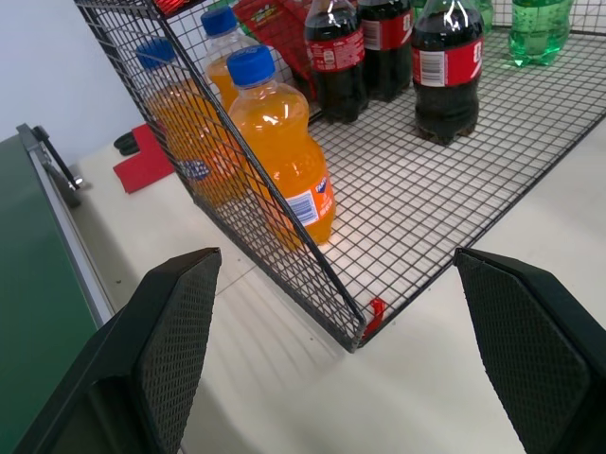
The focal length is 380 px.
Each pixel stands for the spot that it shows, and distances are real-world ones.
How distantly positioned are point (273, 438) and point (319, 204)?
0.169 meters

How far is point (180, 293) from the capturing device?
75 millimetres

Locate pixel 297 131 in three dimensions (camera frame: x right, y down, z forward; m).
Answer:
(-0.004, -0.068, 0.260)

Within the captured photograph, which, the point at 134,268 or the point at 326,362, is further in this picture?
the point at 134,268

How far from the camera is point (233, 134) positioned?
0.568 feet

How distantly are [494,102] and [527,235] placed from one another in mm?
199

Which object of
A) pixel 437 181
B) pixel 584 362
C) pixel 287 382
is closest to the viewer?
pixel 584 362

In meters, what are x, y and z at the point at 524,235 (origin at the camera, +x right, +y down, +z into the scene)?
(0.169, 0.005, 0.284)

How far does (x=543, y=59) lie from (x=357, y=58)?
22.4cm

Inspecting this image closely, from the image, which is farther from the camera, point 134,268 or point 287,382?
point 134,268

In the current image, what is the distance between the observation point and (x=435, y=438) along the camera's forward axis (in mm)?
207

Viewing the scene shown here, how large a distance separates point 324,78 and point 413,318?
29.2cm

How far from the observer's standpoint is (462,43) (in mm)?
322

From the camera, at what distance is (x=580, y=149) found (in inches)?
13.02

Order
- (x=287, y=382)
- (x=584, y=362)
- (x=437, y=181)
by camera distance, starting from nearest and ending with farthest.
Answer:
(x=584, y=362) < (x=287, y=382) < (x=437, y=181)

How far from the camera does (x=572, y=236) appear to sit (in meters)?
0.273

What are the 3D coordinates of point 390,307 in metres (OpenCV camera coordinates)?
(0.063, 0.058, 0.272)

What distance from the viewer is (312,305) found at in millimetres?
279

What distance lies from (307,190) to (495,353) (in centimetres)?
21.6

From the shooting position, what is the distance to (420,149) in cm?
39.1

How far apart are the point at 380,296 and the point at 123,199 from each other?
1.151 ft

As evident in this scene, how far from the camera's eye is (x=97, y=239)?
1.380ft
